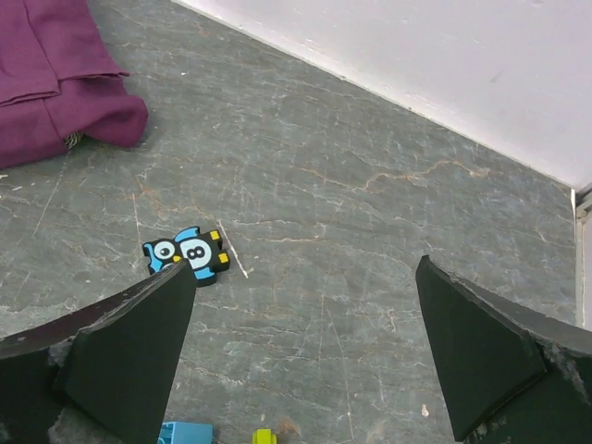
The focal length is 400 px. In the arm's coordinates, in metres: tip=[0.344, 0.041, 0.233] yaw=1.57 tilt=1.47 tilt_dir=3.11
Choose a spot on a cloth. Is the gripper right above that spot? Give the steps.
Cloth: pixel (20, 74)
Where the gripper would land: (244, 386)
Offset right in the picture ≈ -0.226 m
Offset up in the picture ≈ 0.236 m
Picture right, in the arm's axes = (cos(yaw), sin(yaw)) = (cos(1.57), sin(1.57)) = (0.001, 1.000)
Picture up, in the arm's axes = (-sin(yaw), cos(yaw)) = (-1.000, 0.001)
Move = offset right × picture right + offset up × picture up = -0.226 × (0.001, 1.000) + 0.236 × (-1.000, 0.001) = (-0.236, -0.226) m
Target = tip + move = (0.344, 0.041) + (-0.236, -0.226) = (0.108, -0.185) m
Distance to move = √((-0.236)² + (-0.226)²) = 0.327 m
Lined up (within 0.02 m)? 0.327 ≥ 0.02, so no
